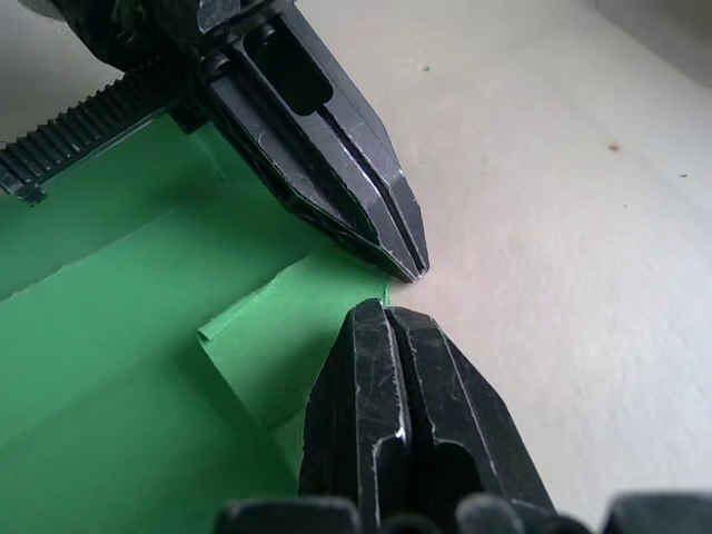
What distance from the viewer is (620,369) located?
0.371 feet

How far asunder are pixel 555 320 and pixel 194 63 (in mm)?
113

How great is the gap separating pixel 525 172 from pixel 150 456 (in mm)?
137

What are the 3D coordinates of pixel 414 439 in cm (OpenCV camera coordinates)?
(0.8, 2.5, 6.2)

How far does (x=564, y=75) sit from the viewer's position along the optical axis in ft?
0.58

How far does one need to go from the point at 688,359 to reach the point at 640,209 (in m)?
0.05

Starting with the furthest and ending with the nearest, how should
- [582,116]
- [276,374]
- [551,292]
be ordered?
1. [582,116]
2. [551,292]
3. [276,374]

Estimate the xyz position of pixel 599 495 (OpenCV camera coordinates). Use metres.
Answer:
(0.055, 0.053, 0.097)

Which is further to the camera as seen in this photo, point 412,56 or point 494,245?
point 412,56

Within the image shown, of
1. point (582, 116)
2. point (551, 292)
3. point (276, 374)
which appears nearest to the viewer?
point (276, 374)

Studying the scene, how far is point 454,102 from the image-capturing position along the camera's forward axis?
16.5cm

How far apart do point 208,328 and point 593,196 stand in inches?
5.02

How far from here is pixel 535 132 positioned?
0.522ft

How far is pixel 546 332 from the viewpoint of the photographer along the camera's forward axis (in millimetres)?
118

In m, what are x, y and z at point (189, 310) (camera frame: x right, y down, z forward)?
(-0.043, 0.012, 0.112)

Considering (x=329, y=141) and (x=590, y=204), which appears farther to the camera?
(x=590, y=204)

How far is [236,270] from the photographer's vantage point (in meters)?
0.12

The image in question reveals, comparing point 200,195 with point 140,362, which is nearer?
point 140,362

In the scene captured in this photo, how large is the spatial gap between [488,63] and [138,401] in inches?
6.84

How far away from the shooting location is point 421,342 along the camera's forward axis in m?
0.07

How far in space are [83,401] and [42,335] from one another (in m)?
0.02

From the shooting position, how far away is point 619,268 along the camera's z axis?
13.0cm

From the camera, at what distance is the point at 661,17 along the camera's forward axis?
0.21 metres
